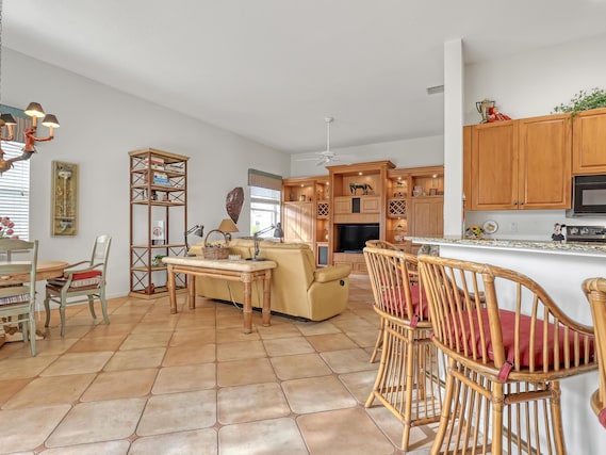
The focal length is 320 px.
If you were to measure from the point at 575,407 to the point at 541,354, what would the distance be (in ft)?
1.98

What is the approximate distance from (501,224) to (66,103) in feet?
17.3

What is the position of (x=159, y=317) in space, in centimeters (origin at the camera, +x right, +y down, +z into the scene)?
(-165, 103, 362)

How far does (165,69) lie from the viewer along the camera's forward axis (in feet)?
12.5

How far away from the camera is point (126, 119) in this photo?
178 inches

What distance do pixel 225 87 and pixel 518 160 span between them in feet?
11.7

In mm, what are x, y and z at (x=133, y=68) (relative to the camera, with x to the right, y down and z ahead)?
(-2046, -1913, 3792)

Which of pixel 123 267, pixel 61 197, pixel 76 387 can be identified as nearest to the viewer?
pixel 76 387

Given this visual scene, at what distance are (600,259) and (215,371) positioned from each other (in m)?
2.27

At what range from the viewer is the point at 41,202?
3661 mm

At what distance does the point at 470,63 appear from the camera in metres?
3.65

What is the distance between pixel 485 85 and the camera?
3577 millimetres

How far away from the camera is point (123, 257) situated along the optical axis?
4.54 m

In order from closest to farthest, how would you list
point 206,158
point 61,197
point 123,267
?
1. point 61,197
2. point 123,267
3. point 206,158

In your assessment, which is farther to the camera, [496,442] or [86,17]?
[86,17]

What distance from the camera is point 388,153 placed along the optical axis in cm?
721

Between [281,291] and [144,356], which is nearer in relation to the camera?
[144,356]

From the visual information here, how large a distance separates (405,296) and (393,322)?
16 centimetres

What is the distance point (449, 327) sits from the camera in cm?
125

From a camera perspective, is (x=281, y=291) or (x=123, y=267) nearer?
(x=281, y=291)

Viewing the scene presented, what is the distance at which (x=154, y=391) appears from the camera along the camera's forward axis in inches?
79.1

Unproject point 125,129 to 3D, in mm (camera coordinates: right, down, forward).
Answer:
(-2557, -1405, 4507)

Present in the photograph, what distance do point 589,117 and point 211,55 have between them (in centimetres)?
372
